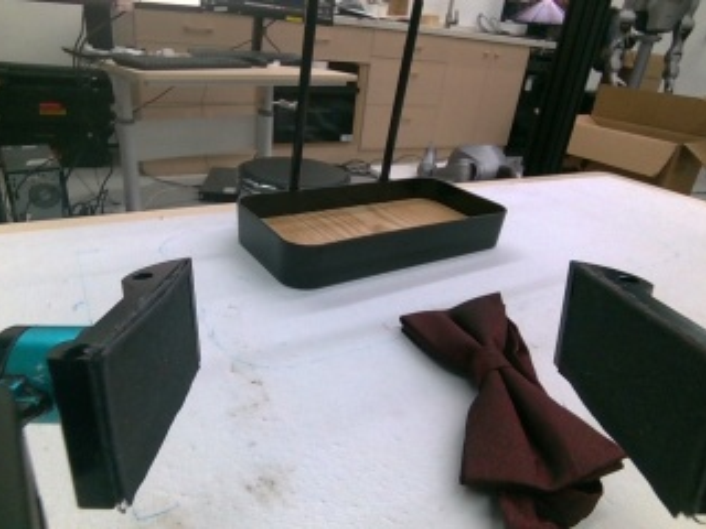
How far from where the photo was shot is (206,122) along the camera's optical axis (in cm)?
184.5

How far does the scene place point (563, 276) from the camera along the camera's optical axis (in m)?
0.354

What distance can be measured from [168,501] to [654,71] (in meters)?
4.345

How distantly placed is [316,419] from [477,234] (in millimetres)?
224

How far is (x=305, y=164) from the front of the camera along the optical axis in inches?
54.37

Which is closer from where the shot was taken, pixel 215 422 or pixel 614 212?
pixel 215 422

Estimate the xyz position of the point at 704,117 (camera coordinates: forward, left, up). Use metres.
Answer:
(1.976, -1.410, 0.590)

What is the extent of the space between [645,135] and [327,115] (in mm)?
1677

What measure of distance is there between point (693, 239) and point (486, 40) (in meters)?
3.178

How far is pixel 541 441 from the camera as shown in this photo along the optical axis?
0.182 metres

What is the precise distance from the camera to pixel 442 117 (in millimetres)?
3301

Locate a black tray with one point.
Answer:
(365,252)

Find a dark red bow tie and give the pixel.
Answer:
[506, 402]

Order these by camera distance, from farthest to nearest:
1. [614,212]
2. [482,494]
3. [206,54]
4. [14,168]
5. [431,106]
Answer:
[431,106], [206,54], [14,168], [614,212], [482,494]

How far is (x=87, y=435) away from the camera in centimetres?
6.4

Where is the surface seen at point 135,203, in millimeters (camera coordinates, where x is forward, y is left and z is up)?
(1715, 801, 223)

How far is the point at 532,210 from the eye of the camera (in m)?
0.501

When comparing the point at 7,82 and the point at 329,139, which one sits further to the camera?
the point at 329,139

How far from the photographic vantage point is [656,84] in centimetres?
358.5
